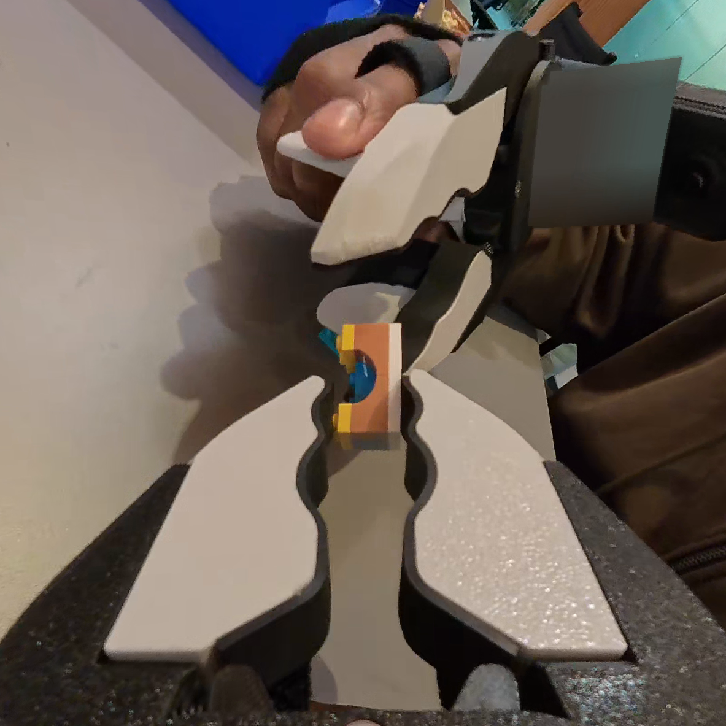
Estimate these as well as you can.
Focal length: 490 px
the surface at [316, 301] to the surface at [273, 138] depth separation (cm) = 5
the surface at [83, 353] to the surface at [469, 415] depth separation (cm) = 6
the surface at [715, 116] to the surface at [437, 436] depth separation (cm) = 7
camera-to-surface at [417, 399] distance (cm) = 11
